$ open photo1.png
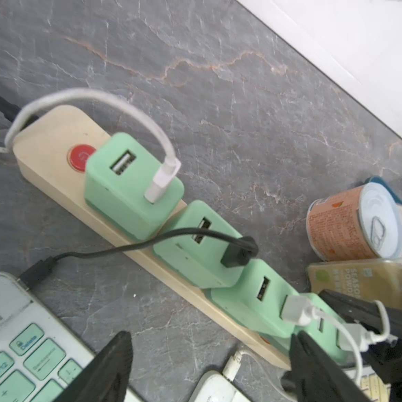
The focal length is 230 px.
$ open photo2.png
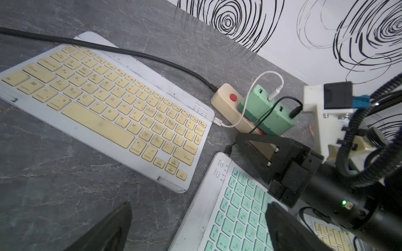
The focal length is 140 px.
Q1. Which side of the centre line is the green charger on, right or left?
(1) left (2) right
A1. (2)

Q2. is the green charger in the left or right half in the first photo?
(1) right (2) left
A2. (2)

